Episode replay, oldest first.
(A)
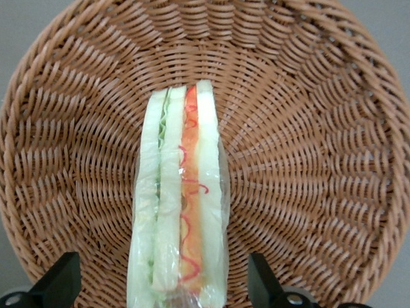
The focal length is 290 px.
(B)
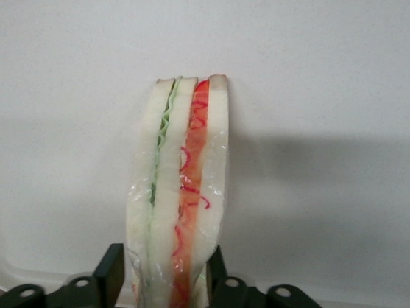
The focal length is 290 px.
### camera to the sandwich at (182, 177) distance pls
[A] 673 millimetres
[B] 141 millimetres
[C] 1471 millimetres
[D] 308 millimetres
[B]

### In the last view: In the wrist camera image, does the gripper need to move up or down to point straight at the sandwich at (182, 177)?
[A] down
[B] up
[B]

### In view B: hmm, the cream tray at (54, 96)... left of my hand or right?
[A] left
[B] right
[A]

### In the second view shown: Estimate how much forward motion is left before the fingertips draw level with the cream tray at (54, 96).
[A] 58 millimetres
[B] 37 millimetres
[A]

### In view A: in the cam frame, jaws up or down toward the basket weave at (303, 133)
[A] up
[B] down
[A]

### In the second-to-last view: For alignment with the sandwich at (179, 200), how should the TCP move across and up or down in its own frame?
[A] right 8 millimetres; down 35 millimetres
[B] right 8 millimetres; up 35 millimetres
[B]

